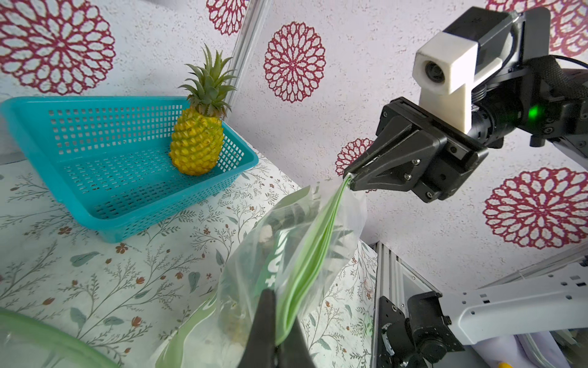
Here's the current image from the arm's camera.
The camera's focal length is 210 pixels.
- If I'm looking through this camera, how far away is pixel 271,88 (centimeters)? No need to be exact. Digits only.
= 71
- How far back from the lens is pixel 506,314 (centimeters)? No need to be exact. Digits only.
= 31
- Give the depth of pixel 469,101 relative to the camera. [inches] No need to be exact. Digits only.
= 7
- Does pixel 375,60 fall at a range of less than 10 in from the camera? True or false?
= False
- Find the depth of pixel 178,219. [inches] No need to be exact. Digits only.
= 16
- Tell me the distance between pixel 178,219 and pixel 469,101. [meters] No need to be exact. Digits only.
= 0.45
